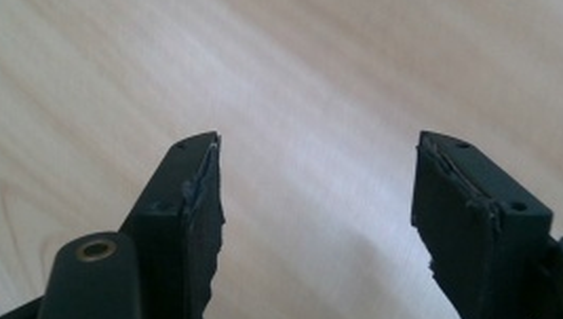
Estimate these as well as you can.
[request] Tell me the distance from the viewpoint to the surface at (346, 55). Answer in m. Number only.
[reply] 0.176
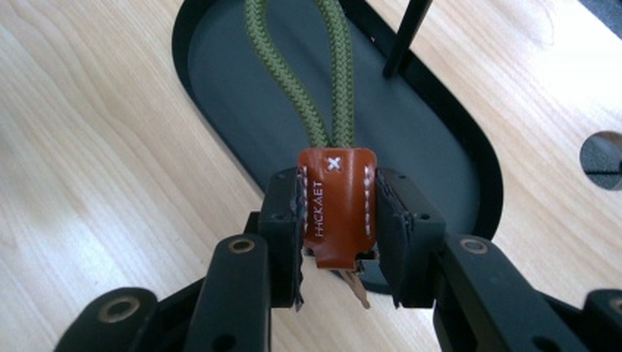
[request] Tell me the distance from the viewpoint to the dark oval tray located at (220, 125). Answer in m. Number only.
[reply] 0.265
